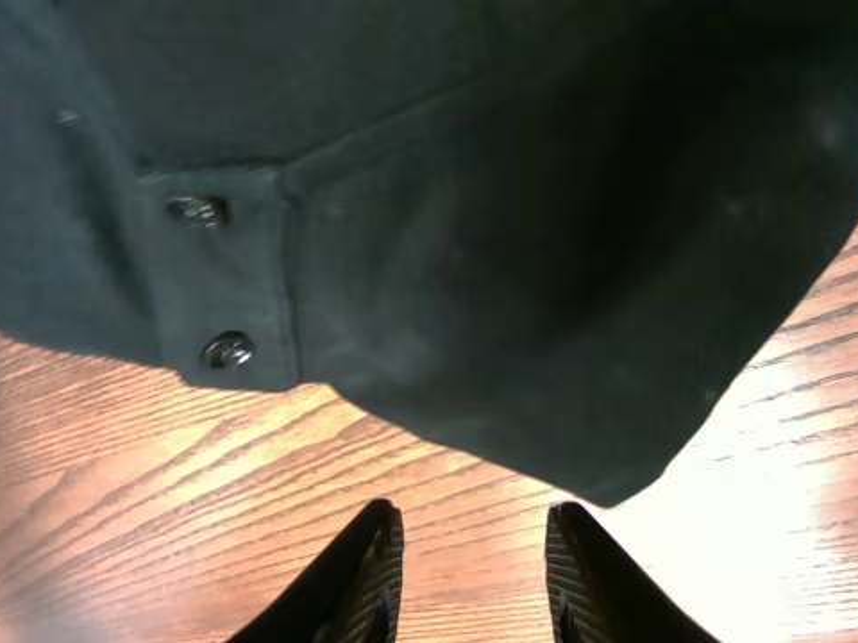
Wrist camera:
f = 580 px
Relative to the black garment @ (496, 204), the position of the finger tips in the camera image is lower.
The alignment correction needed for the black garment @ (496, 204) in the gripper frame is 1 centimetre to the right and 4 centimetres up.
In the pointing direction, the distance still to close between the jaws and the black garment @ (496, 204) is 6 centimetres.
